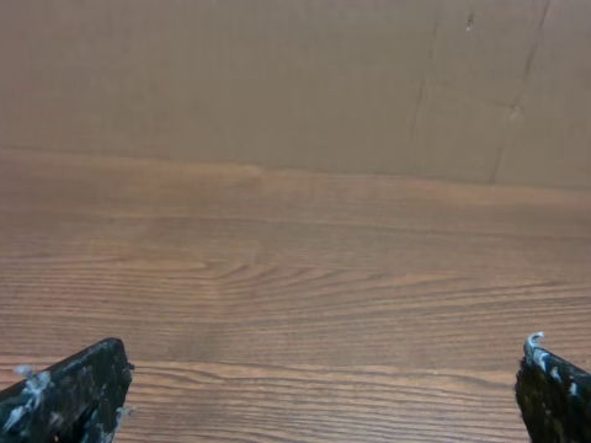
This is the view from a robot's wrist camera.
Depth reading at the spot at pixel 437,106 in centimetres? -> 56.9 cm
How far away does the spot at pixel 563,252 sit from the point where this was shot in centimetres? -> 45.2 cm
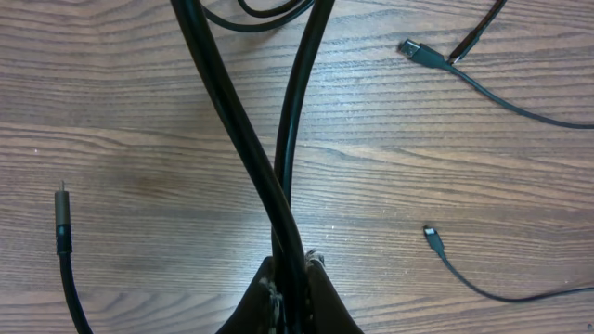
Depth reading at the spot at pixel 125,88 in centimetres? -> 25.2 cm
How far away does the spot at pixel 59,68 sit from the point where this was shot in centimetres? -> 24.4 cm
